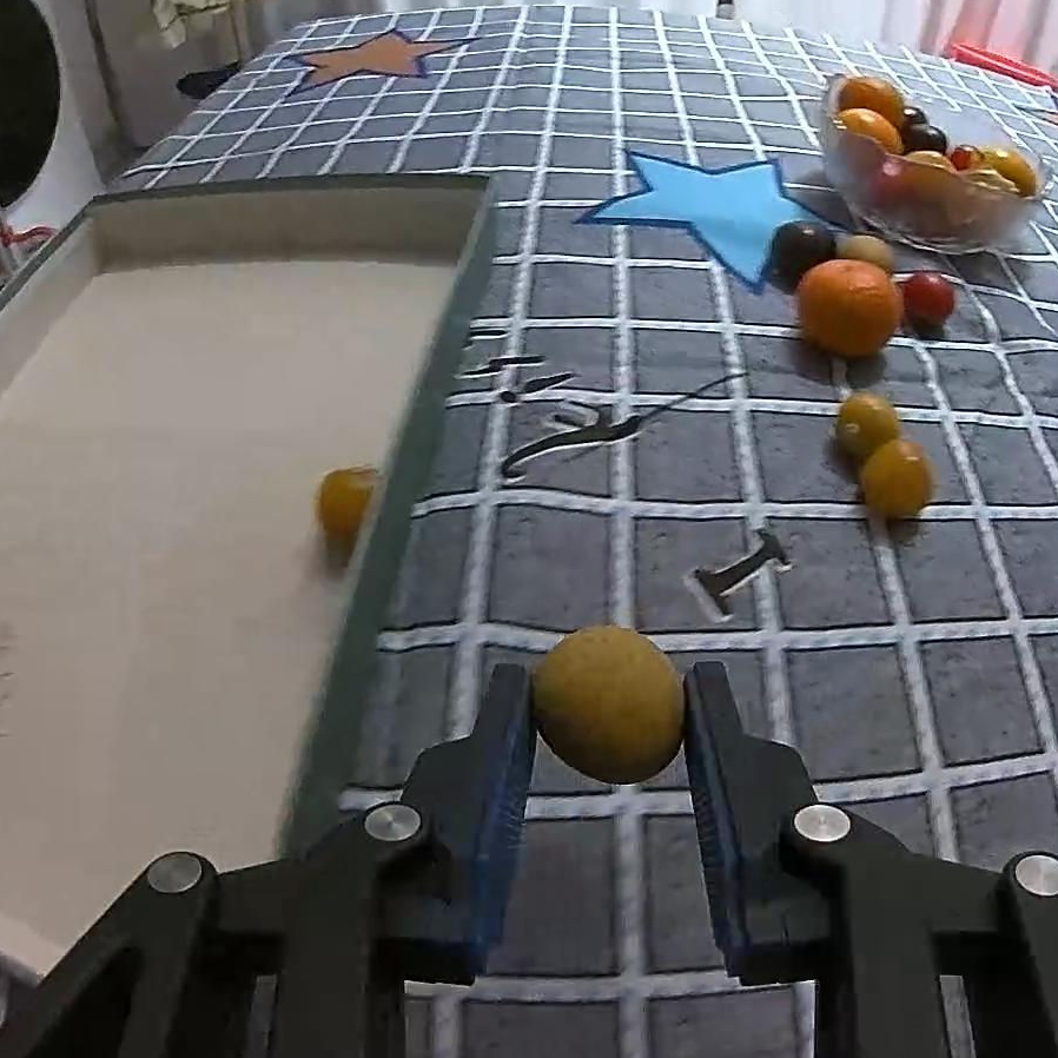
In the wrist camera's frame, what's the left/right, up/down and forward/back translation from the red tomato at pixel column 926, row 290 to the blue star at pixel column 729, row 211?
Answer:
Left: 2.8 inches, up: 2.0 inches and forward: 2.2 inches
Which is true of the small yellow fruit at pixel column 604, row 700 compared with the blue star: it is farther from the camera, or it is closer to the camera?
Answer:
Closer
If the small yellow fruit at pixel column 604, row 700 stays put, which way does the white tray at pixel column 74, row 689 go to reach it, right or left?
Answer:
Right
